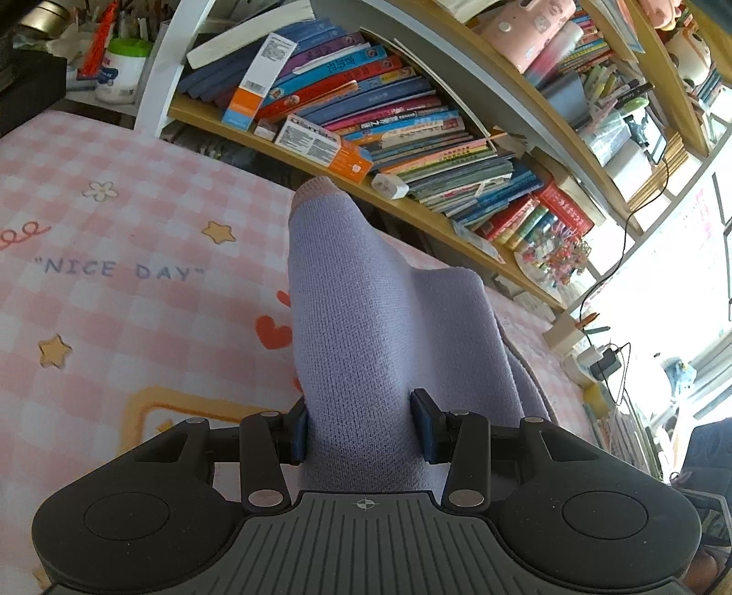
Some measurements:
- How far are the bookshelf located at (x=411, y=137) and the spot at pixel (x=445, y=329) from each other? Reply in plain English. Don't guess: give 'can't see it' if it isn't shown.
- approx 45 centimeters
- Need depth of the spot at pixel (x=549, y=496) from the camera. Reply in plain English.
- The camera is 6 centimeters from the spot at pixel (x=549, y=496).
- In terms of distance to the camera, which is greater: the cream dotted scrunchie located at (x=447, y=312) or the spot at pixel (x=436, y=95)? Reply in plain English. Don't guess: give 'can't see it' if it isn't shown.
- can't see it
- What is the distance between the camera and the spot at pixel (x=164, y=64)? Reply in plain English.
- 28 centimeters from the camera.
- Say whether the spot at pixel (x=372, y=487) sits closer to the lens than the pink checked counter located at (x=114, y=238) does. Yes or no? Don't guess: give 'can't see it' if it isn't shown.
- Yes
